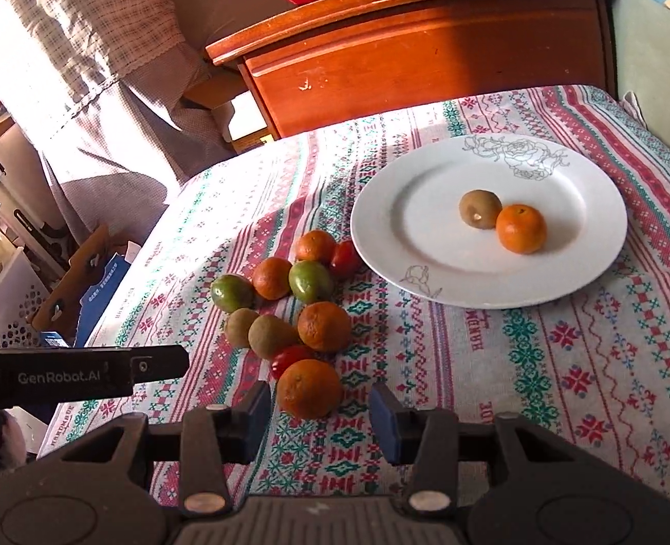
Question: What's the distance from my viewpoint to pixel column 341, row 292?
Answer: Estimated at 25.9 cm.

Question: am i right that pixel column 551, row 207 is further from camera than pixel column 252, row 104
Answer: No

Question: What's the camera depth reading for pixel column 66, row 211?
Answer: Close to 62.1 cm.

Question: What distance is pixel column 63, row 362 from the camera at?
Answer: Roughly 11.5 cm.

Question: Along the viewing direction, how far away is pixel column 390, row 536?
Answer: I'd estimate 4.6 cm.

Question: How far into the scene is pixel column 379, row 103, counting from the camera?
Answer: 43.1 cm, roughly.

